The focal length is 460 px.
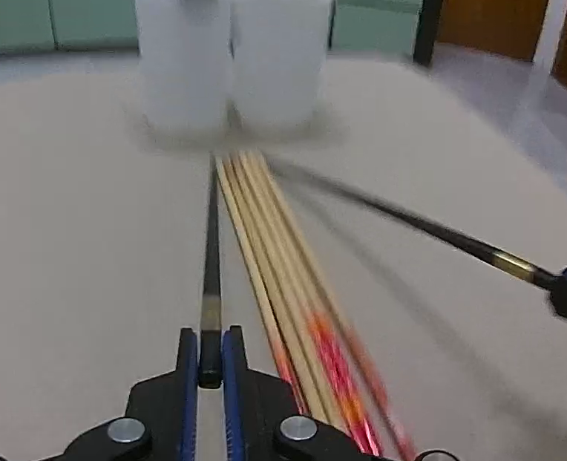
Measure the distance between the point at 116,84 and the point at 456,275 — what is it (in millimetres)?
359

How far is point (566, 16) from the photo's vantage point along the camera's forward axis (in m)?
2.025

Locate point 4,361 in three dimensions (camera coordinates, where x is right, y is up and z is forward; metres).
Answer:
(-0.136, -0.067, 0.188)

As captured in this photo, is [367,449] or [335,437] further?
[367,449]

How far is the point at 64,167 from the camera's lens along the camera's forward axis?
1.017 feet

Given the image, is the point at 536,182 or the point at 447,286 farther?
the point at 536,182

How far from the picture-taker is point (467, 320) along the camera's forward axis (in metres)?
0.244

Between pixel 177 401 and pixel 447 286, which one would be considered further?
pixel 447 286

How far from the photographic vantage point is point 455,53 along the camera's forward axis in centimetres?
222.4

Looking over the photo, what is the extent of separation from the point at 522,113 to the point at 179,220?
75.53 inches

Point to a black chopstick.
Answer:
(211,252)

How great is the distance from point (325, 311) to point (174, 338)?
0.079 m

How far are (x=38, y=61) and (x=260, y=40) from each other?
186.0 centimetres

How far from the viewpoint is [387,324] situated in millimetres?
238

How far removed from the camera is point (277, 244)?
26.9 centimetres

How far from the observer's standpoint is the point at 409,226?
0.967ft

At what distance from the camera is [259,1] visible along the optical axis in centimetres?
29.7

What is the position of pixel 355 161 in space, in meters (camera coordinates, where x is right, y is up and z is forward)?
(0.057, 0.053, 0.351)
